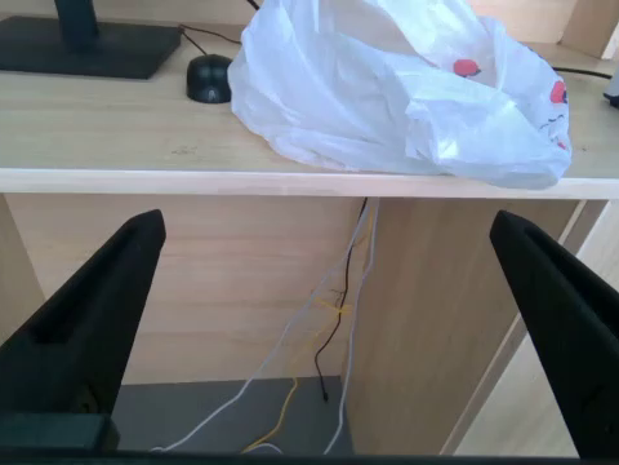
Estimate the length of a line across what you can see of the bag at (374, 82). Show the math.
Real size ≈ 28.4 cm
Endpoints: (230, 68), (567, 102)
Size in pixels = √((567 − 230)² + (102 − 68)²) = 339 px
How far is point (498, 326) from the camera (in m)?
0.459
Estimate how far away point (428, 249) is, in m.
0.606
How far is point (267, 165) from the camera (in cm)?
30.4
